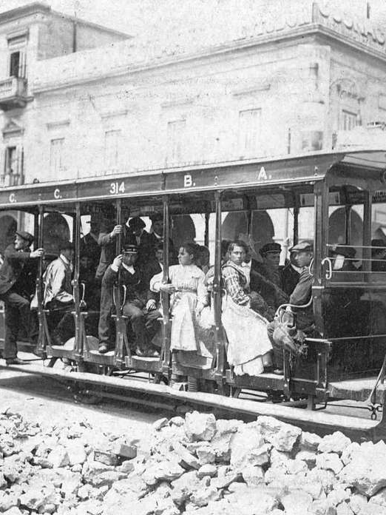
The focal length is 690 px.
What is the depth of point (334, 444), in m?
4.840
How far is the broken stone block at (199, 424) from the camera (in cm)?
511.3
